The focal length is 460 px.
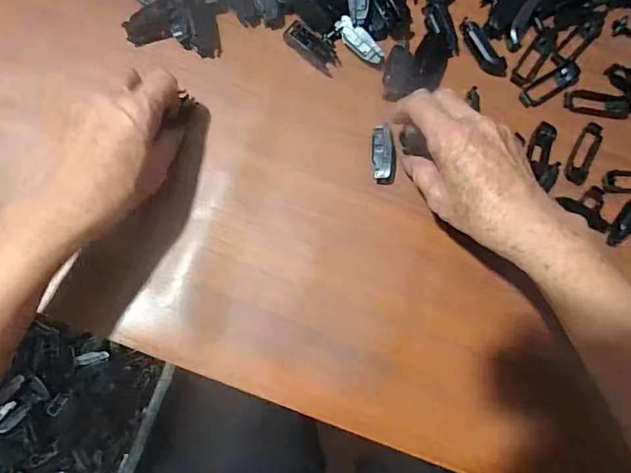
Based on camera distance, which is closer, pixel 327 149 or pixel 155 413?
pixel 327 149

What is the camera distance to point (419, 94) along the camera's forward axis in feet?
1.090

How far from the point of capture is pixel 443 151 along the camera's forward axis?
12.21 inches

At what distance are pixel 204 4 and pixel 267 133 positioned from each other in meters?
0.116

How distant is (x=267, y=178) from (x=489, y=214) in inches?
6.81

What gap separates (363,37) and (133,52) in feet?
0.629

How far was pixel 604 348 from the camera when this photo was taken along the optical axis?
0.893 ft

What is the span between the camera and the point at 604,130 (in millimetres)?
417

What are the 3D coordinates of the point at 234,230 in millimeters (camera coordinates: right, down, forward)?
(-65, -5, 368)

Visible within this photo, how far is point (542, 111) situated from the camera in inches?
16.17

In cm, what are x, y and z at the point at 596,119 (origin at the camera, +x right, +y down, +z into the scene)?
(24.8, -10.3, 41.3)

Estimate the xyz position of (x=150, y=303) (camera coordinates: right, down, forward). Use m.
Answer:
(-0.129, 0.052, 0.356)

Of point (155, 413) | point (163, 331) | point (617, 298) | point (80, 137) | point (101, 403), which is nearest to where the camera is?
point (617, 298)

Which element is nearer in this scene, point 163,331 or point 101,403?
point 163,331

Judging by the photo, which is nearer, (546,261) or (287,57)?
(546,261)

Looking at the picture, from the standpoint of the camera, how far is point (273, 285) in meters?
0.364

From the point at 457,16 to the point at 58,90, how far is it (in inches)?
13.85

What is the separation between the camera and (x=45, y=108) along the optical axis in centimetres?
36.4

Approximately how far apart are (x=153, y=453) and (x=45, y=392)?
21.0 cm

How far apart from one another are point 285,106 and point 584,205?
0.271 meters

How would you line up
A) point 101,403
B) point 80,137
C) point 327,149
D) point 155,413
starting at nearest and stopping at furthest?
point 80,137, point 327,149, point 155,413, point 101,403

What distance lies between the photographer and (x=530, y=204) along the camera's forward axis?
29.0cm

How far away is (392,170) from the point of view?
378mm
